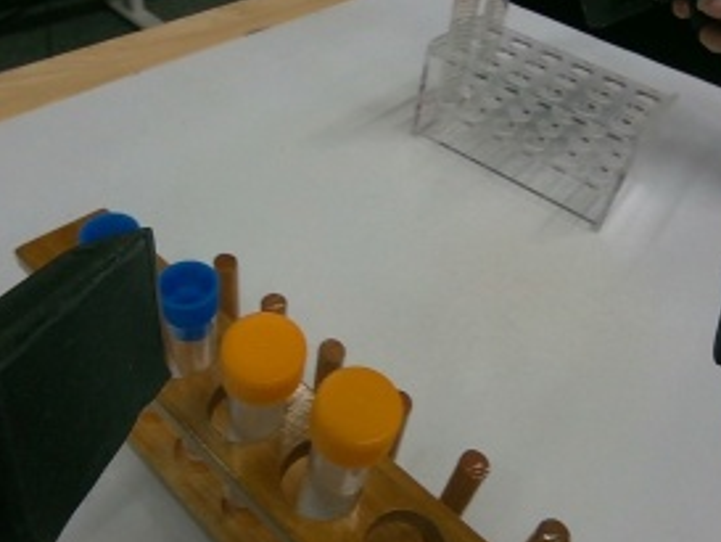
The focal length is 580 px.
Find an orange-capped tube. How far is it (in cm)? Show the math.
Position in the image: (355, 408)
Edge pixels: (312, 439), (385, 451)
Apparent size = sqrt((385 - 312)^2 + (451 - 439)^2) = 74 px
Actual size ≈ 1.7 cm
Depth = focal length * actual size / apparent size = 580 * 1.7 / 74 = 13.3 cm
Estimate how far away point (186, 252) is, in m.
0.323
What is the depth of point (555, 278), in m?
0.344
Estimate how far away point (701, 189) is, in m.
0.428
